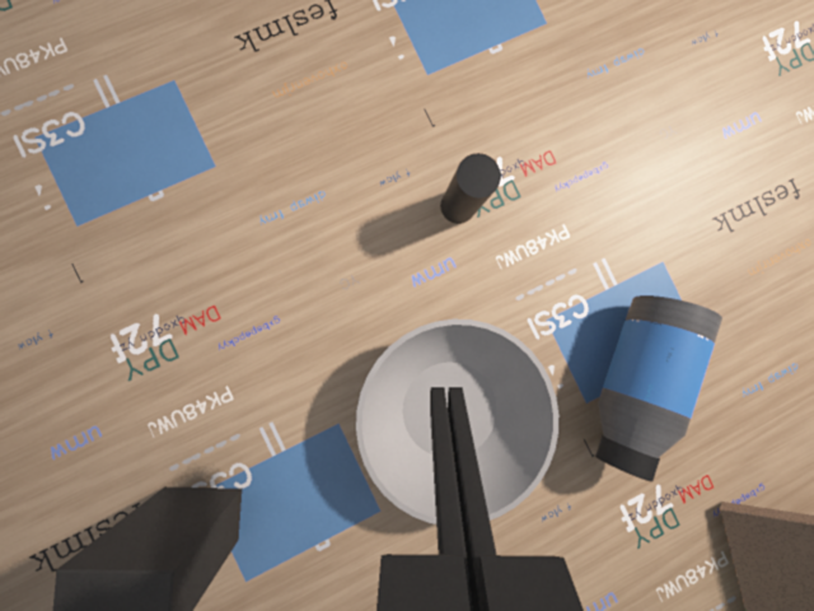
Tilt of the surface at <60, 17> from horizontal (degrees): 0
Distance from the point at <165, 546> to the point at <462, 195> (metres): 0.208
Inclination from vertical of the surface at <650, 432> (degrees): 59
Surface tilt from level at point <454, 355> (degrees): 34
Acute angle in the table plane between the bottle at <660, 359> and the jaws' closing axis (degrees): 70
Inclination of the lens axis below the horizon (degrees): 85
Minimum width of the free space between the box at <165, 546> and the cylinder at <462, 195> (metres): 0.201
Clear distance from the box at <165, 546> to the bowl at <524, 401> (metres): 0.075
